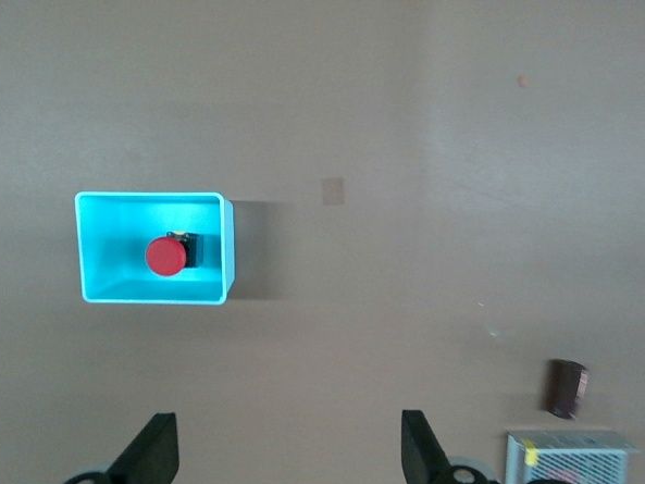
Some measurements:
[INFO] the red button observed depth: 39.9 cm
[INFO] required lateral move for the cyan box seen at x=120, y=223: left
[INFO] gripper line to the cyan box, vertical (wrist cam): 8.2 cm up
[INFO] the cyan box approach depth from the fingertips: 31.4 cm
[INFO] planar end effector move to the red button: 13.4 cm to the left, then 5.2 cm up
